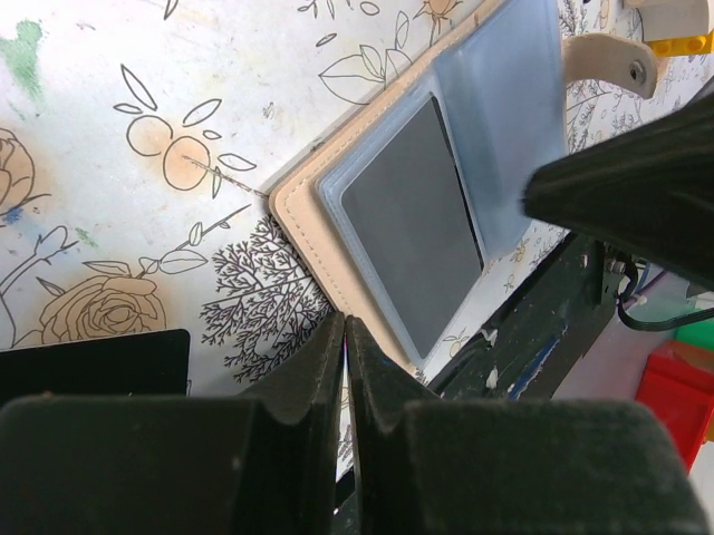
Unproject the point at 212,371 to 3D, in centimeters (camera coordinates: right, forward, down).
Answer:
(-3.9, 12.4, 2.9)

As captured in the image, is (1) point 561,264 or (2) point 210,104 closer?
(2) point 210,104

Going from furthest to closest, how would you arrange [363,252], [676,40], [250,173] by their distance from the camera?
[676,40], [363,252], [250,173]

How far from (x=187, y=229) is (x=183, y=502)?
0.087m

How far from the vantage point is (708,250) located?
13.0 centimetres

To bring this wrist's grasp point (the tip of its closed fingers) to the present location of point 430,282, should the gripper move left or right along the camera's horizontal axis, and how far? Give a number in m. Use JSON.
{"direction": "right", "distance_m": 0.033}

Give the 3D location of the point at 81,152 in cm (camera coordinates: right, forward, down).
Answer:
(-5.5, 8.8, -2.4)

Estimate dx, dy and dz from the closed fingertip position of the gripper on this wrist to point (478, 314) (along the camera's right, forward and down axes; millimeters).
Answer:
(67, 69, 4)

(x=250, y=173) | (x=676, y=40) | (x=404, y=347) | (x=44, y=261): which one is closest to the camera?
(x=44, y=261)

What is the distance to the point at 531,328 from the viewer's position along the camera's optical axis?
0.280 metres

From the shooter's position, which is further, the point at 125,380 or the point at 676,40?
the point at 676,40

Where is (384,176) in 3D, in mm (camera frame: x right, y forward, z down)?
(11, 140, -30)

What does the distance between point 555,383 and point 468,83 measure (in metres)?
0.264

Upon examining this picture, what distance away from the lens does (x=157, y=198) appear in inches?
3.98

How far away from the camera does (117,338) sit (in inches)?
4.08

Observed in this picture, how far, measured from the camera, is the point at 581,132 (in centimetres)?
24.4

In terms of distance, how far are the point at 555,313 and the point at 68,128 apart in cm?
29.5

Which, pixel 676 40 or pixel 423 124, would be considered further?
pixel 676 40

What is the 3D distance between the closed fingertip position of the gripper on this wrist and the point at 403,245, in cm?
3.5

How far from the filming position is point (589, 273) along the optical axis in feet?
1.050

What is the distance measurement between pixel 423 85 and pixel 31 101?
0.107 metres

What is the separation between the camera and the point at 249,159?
0.114m

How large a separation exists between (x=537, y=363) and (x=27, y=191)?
297 millimetres

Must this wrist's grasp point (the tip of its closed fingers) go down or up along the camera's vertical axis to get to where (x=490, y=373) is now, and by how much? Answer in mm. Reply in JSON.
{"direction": "down", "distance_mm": 43}

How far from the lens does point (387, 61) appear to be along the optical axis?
136 millimetres

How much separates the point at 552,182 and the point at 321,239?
0.073 m

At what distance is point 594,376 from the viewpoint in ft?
1.319
